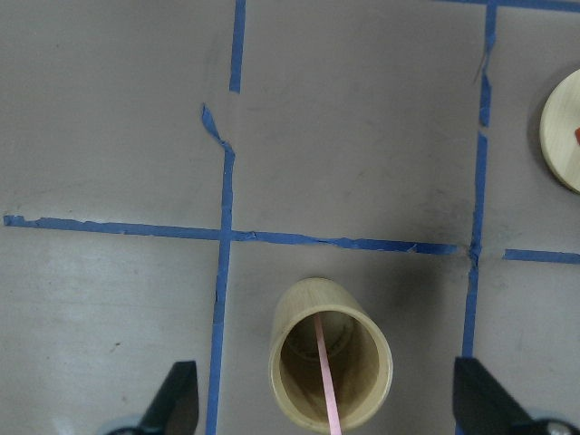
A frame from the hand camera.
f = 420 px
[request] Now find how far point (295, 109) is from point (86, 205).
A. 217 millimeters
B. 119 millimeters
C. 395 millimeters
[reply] A.
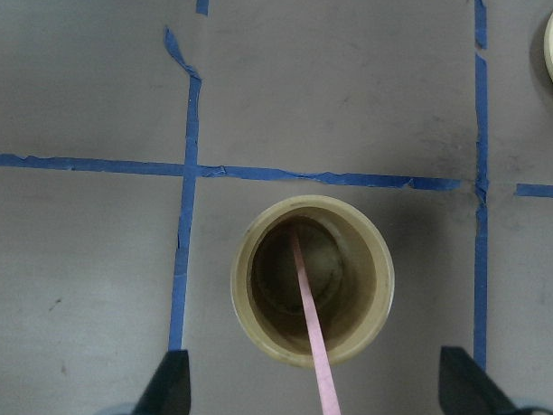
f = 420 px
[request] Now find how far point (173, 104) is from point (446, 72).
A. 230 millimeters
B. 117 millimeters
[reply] A.
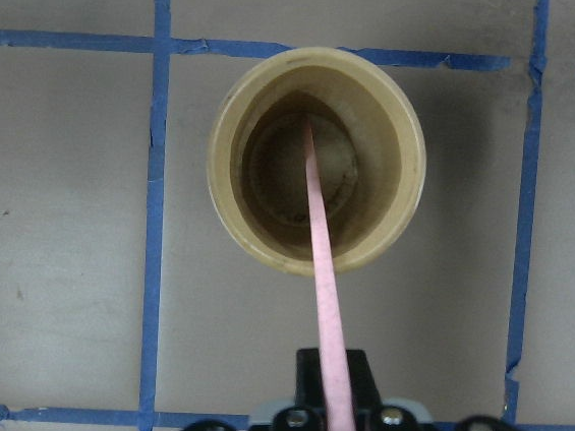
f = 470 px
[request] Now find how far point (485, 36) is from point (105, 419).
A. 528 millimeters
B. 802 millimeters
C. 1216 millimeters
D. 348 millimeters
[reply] D.
